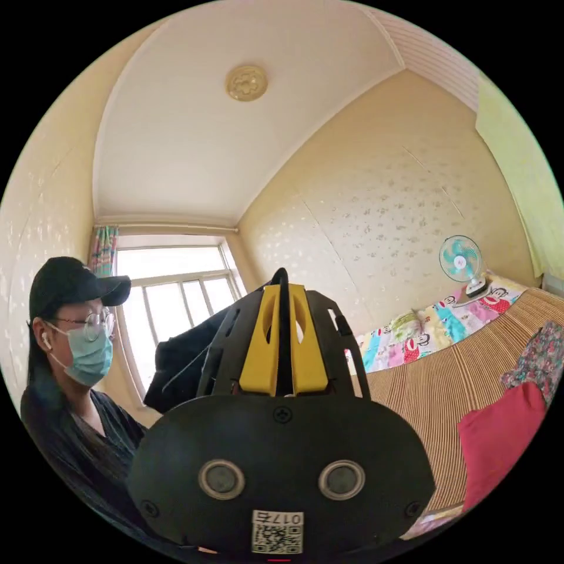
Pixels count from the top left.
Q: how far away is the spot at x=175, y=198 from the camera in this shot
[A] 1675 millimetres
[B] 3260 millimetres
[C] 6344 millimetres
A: [A]
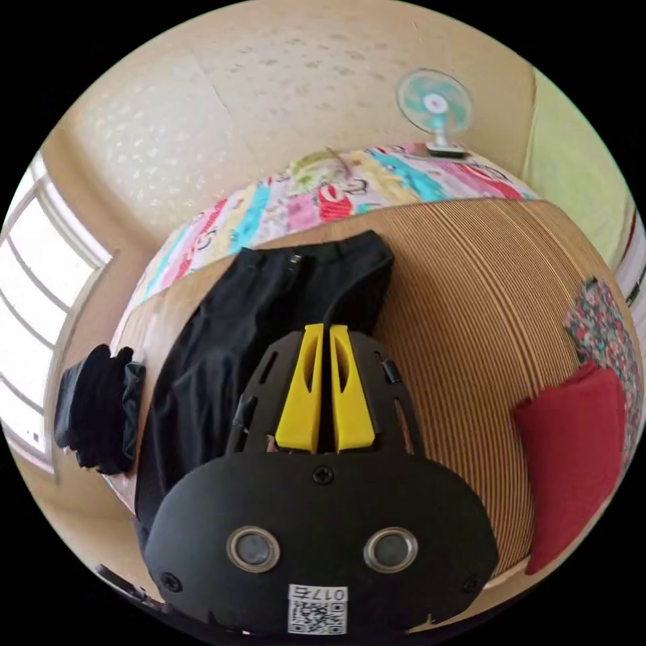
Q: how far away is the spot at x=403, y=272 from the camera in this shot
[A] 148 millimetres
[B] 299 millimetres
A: [B]
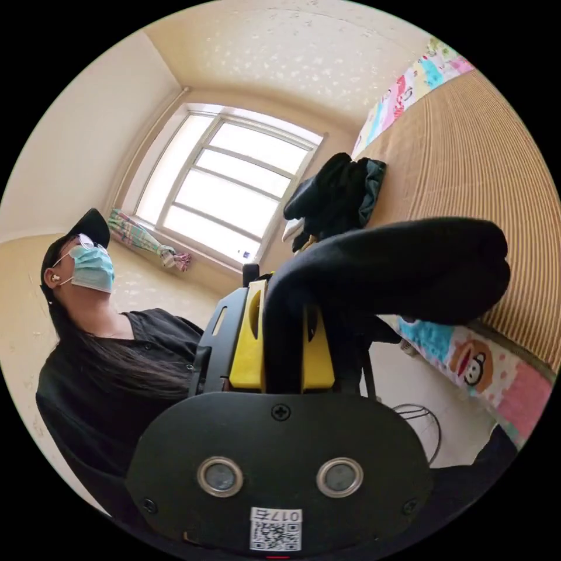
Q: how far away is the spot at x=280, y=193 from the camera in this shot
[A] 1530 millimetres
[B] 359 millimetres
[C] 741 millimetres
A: [A]
